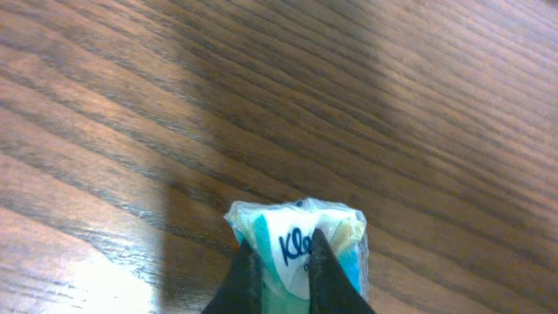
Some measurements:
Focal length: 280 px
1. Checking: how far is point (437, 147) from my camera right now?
About 13.3cm.
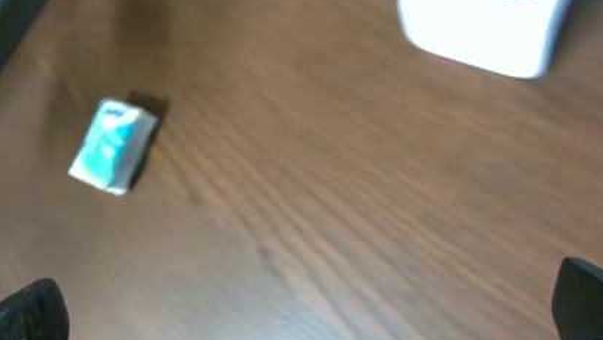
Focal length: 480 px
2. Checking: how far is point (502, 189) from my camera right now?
About 30.1cm.
